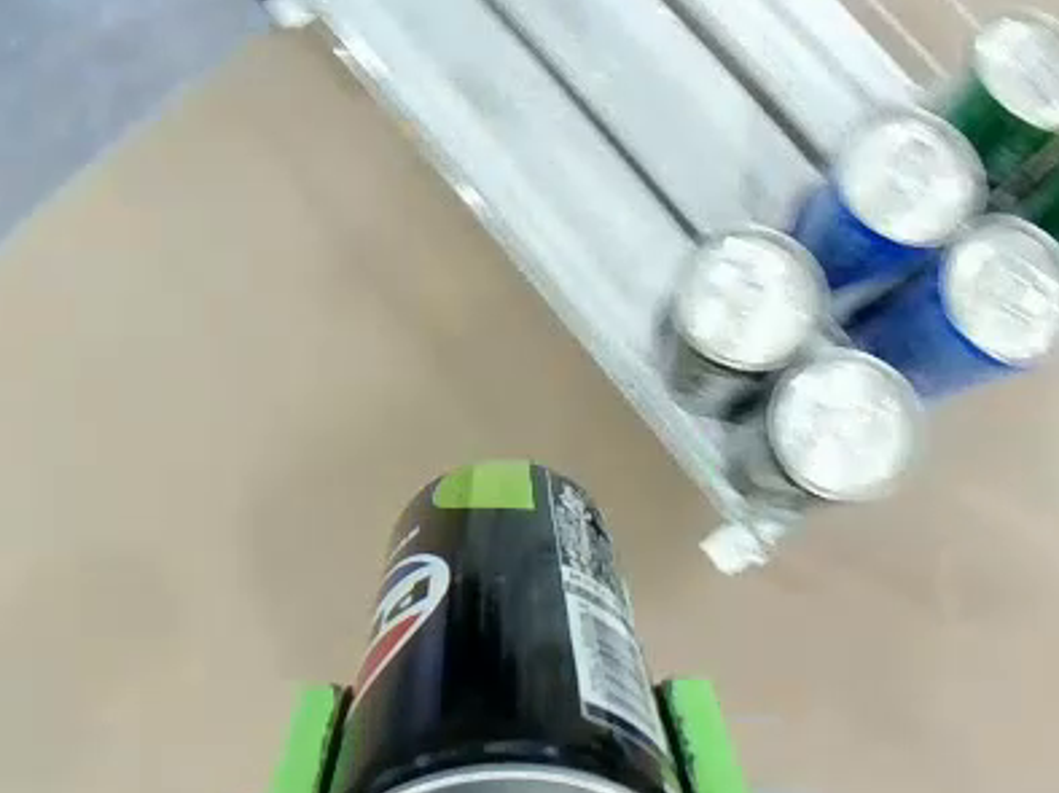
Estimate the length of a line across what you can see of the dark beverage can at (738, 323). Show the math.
Actual size ≈ 4.8 cm
Edges: (684, 269), (783, 368)
Size in the image = sqrt((783 - 684)^2 + (368 - 269)^2) = 140 px
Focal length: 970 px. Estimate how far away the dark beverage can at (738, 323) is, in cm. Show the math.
Depth = focal length * actual size / size in the image = 970 * 4.8 / 140 = 33.3 cm
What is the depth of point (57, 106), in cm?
148.0
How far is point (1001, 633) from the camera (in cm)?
42.4
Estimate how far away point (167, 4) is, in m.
1.491
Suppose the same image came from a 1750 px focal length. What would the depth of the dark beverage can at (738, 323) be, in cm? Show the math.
Depth = focal length * actual size / size in the image = 1750 * 4.8 / 140 = 60.0 cm
